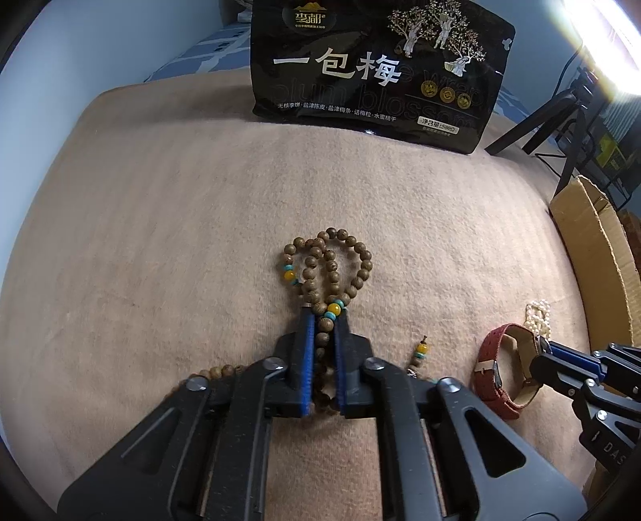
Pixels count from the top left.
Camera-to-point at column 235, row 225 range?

around 14.7 centimeters

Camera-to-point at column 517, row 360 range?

around 12.0 centimeters

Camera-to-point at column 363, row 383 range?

around 7.3 centimeters

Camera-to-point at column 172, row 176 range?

around 16.0 centimeters

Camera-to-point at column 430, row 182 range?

around 18.7 centimeters

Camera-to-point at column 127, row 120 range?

around 19.4 centimeters

